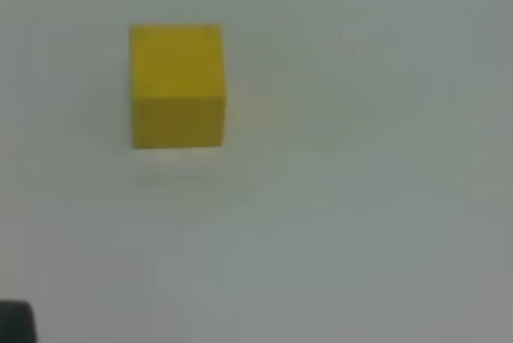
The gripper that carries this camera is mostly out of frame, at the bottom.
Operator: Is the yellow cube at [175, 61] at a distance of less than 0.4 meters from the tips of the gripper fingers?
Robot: Yes
